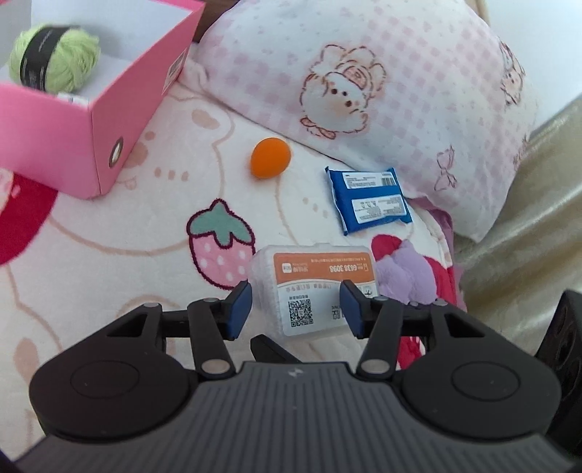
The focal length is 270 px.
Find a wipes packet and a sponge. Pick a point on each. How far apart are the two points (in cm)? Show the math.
Wipes packet: pixel (370, 198), depth: about 33.5 cm
Sponge: pixel (271, 158), depth: about 26.7 cm
Gap in the image plane: about 12.5 cm
Depth gap = 33.5 - 26.7 = 6.8 cm
Total distance = sqrt(gap in the image plane^2 + depth gap^2) = sqrt(12.5^2 + 6.8^2) = 14.2 cm
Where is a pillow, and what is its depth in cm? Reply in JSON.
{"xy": [418, 91], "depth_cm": 32.7}
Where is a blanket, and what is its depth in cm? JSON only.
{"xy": [109, 255], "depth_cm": 17.2}
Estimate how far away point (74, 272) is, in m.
0.150
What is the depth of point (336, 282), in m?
0.161
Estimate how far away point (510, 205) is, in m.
0.576
